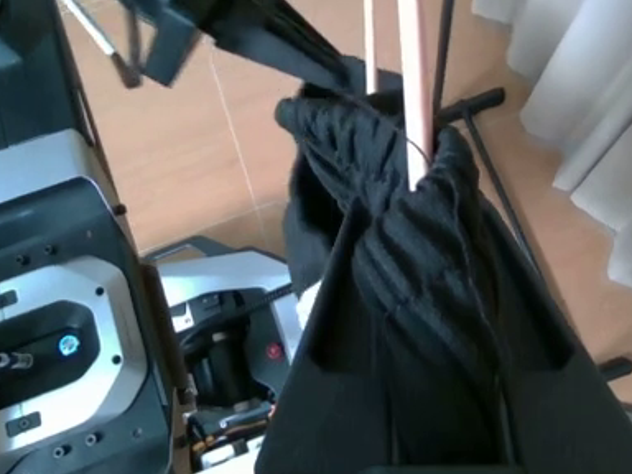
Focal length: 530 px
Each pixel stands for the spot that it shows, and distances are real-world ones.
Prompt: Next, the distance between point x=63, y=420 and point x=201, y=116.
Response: 1.120 metres

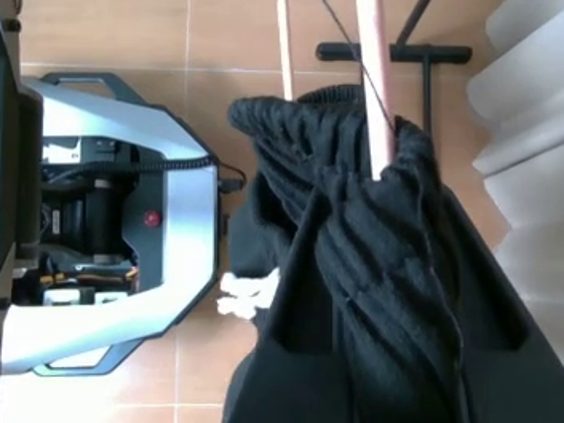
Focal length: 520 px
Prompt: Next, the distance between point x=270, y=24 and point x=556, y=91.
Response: 0.697 metres

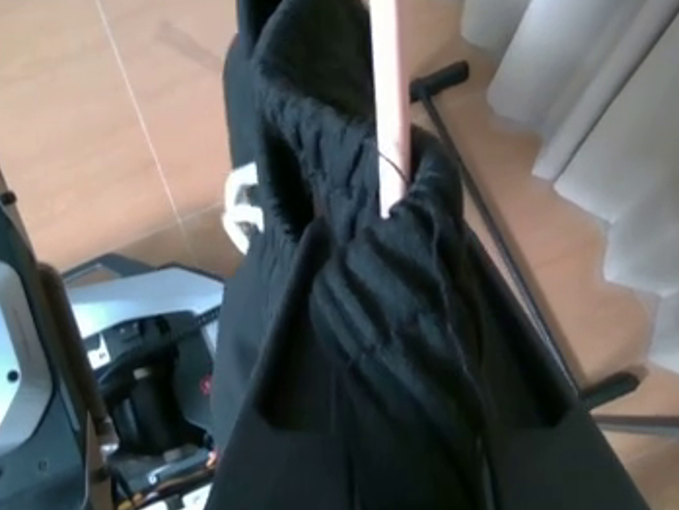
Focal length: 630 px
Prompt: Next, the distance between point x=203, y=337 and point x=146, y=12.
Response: 0.848 metres

